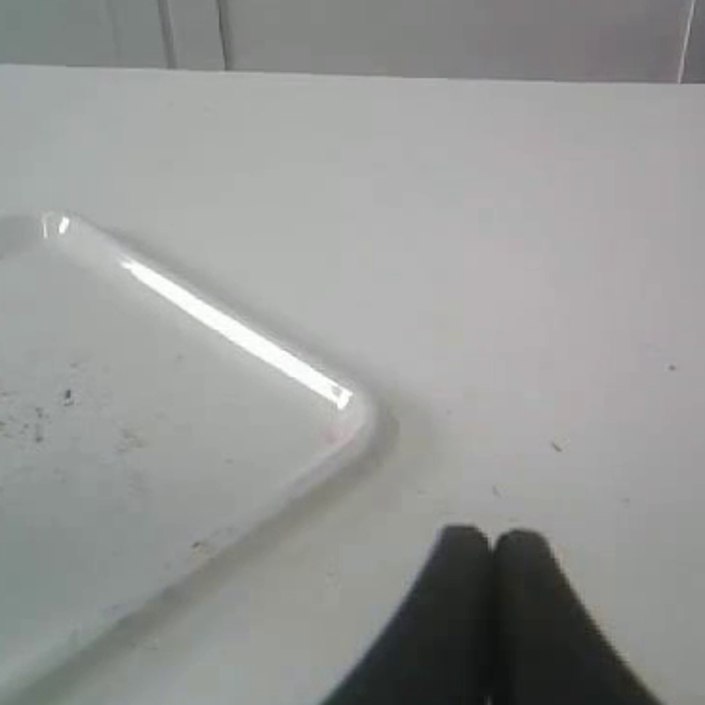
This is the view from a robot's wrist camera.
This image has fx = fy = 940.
Along the gripper's pointing direction, the tray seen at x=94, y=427 lies ahead of the fingertips by 23.5 cm.
The left/right gap between the gripper fingers and the tray measures 15.1 cm to the left.
